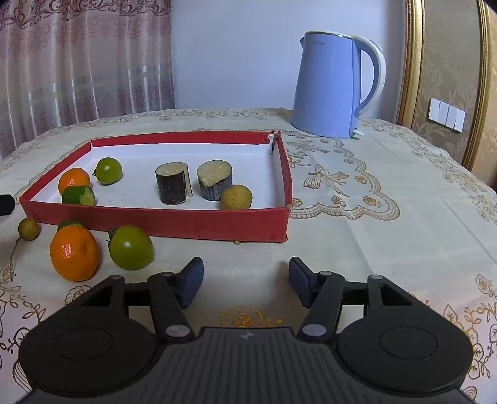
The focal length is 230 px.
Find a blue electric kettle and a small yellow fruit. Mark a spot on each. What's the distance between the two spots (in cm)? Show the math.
Blue electric kettle: at (328, 107), depth ≈ 42.3 cm
Small yellow fruit: at (237, 197), depth ≈ 20.5 cm
Gap across the image ≈ 26.2 cm
Depth gap = 42.3 − 20.5 = 21.8 cm
Distance = √(gap across the image² + depth gap²) = √(26.2² + 21.8²) = 34.1 cm
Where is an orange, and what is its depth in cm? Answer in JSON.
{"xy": [75, 253], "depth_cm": 13.1}
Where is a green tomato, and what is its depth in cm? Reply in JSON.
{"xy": [130, 247], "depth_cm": 15.0}
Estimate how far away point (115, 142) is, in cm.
33.1
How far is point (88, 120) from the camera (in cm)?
87.7
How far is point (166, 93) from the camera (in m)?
1.25
